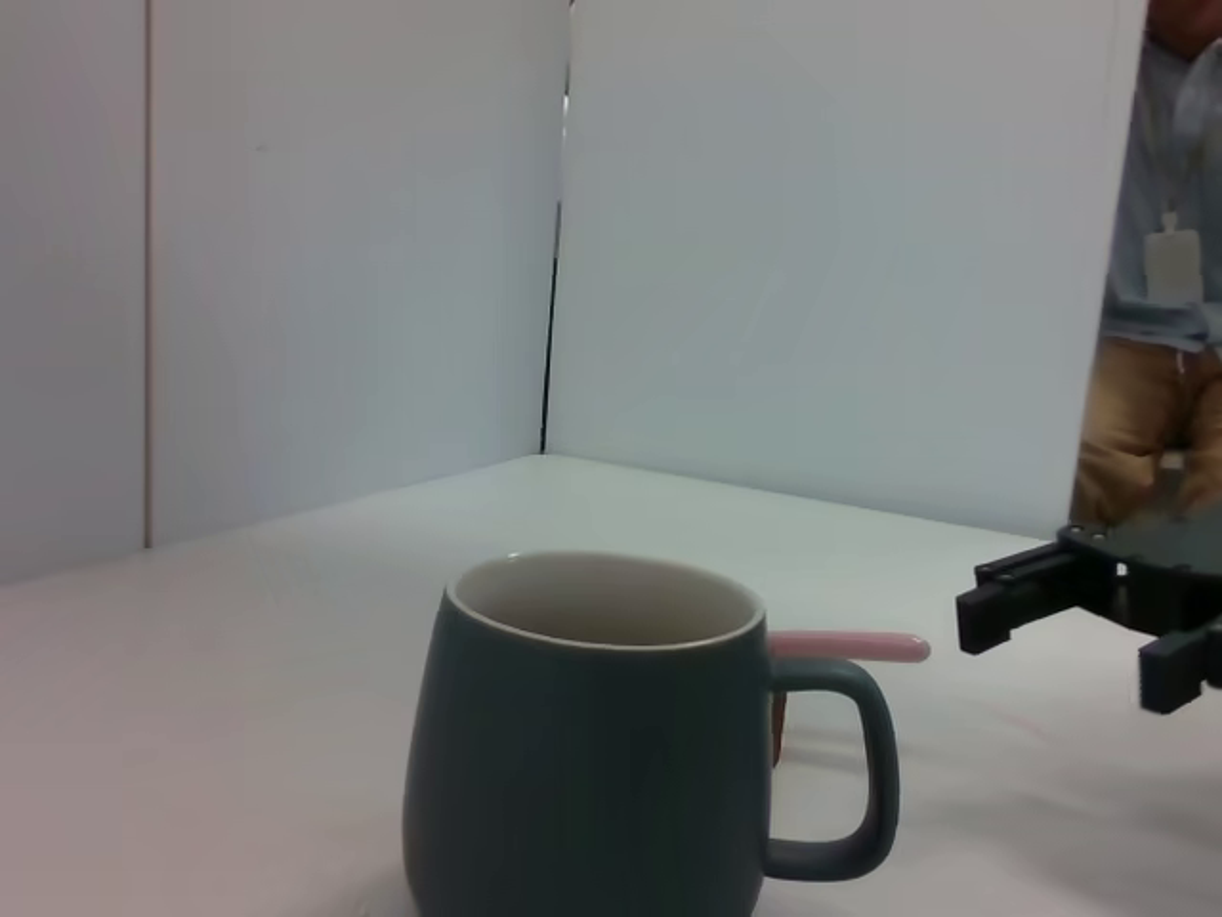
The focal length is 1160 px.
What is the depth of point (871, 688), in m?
0.290
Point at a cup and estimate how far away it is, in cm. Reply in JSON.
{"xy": [606, 744], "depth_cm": 24.6}
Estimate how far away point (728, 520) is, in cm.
77.7
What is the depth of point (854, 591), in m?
0.631
